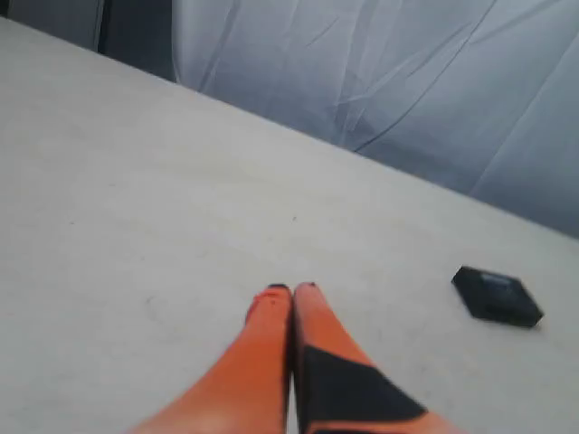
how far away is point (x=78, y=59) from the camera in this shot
60.5 cm
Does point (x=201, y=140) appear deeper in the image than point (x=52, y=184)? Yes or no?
yes
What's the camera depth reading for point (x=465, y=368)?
39.8 cm
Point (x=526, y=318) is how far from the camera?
47.9 cm
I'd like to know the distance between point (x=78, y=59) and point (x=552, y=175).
78.2 cm
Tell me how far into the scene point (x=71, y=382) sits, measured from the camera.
26.5 cm
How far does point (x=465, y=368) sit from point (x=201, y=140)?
37.7 cm
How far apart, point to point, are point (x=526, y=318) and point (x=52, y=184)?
48.9 cm
